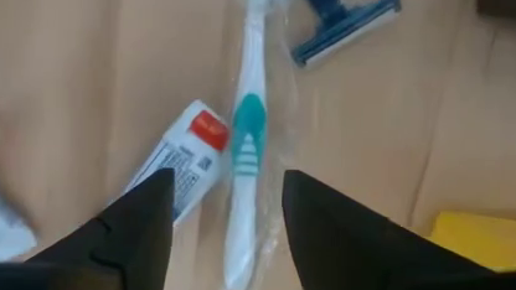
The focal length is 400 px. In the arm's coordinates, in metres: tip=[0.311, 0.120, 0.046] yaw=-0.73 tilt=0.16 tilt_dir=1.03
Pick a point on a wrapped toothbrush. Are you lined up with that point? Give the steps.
Wrapped toothbrush: pixel (247, 131)
Where the gripper would land: (231, 139)
Gap right in the picture ≈ 0.006 m
Gap up in the picture ≈ 0.004 m
Picture right, in the arm's axes = (cos(yaw), sin(yaw)) = (cos(-0.73), sin(-0.73)) = (0.745, -0.667)
Picture up, in the arm's axes = (-sin(yaw), cos(yaw)) = (0.667, 0.745)
Move = gap right * picture right + gap up * picture up = 0.006 * (0.745, -0.667) + 0.004 * (0.667, 0.745) = (0.007, -0.001) m
Target = tip + move = (0.311, 0.120) + (0.007, -0.001) = (0.318, 0.119) m
Distance to move = sqrt(0.007^2 + (-0.001)^2) = 0.007 m
Lined up (within 0.02 m)? 0.007 < 0.02, so yes
